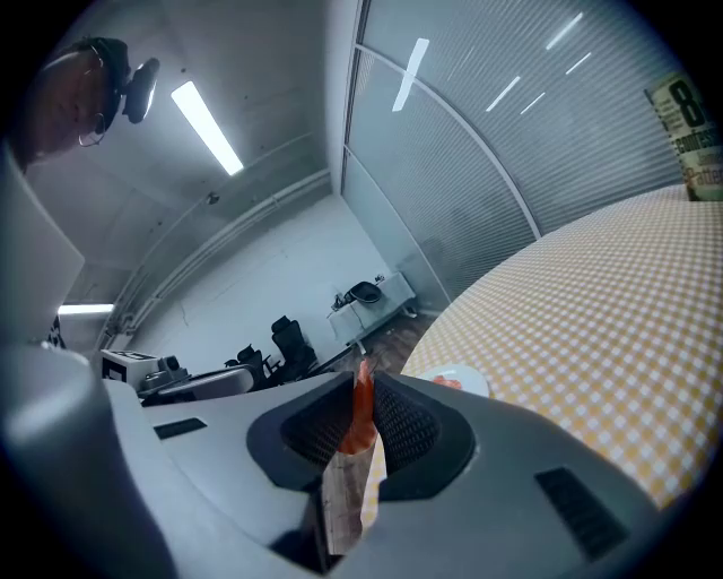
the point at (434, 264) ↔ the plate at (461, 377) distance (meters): 1.5
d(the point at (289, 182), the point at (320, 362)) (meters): 3.2
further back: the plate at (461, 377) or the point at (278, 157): point at (278, 157)
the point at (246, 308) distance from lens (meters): 2.6
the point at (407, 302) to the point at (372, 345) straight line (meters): 0.9
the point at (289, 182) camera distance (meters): 2.7
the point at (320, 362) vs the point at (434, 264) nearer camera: point at (434, 264)
